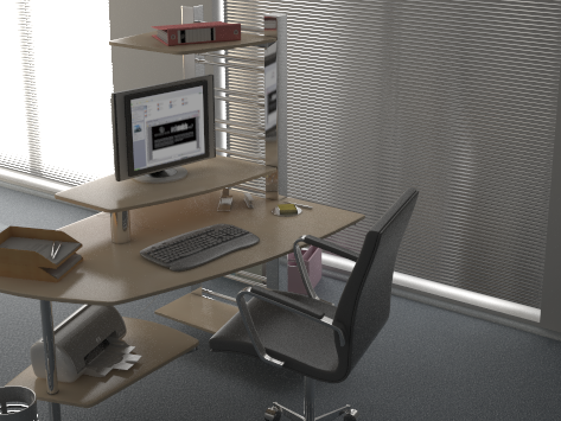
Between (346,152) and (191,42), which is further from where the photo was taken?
(346,152)

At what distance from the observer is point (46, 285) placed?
3867 mm

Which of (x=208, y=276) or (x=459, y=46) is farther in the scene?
(x=459, y=46)

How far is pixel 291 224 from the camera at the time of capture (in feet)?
14.6

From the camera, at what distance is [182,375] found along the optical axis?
4.73 meters

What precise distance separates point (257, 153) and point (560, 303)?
74.3 inches

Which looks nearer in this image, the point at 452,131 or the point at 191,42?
the point at 191,42

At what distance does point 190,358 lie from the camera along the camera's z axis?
488cm

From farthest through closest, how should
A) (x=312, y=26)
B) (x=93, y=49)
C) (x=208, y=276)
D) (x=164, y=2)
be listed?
(x=93, y=49)
(x=164, y=2)
(x=312, y=26)
(x=208, y=276)

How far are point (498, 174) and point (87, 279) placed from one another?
2.17 meters

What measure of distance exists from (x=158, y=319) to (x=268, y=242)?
4.03ft

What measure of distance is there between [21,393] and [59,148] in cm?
326

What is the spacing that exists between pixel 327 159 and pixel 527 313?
132 cm

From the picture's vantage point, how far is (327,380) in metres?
3.75

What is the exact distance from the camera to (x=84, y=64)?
21.6 feet

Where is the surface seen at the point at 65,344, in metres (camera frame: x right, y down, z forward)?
(-0.83, 0.52, 4.09)

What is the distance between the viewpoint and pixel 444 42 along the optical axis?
16.6 feet

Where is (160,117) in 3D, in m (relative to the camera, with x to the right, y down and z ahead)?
(-0.51, -0.39, 4.42)

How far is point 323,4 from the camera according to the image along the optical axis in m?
5.41

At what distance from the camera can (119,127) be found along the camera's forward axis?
14.1 ft

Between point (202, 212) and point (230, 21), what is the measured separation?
1601mm

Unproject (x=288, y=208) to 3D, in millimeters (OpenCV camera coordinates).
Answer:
(36, -11, 4590)

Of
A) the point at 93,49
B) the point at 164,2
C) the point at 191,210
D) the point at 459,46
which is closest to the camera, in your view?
the point at 191,210
